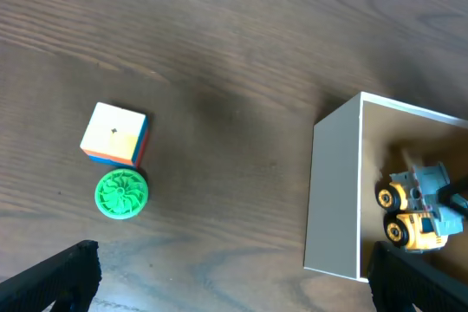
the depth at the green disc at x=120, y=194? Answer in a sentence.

It's about 11.2 inches away.

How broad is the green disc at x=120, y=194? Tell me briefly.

Something like 2.0 inches.

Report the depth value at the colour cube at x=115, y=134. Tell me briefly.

Maybe 10.8 inches.

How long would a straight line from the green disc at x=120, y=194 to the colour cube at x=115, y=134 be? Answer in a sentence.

It comes to 2.4 inches.

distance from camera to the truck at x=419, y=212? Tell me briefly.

About 12.9 inches.

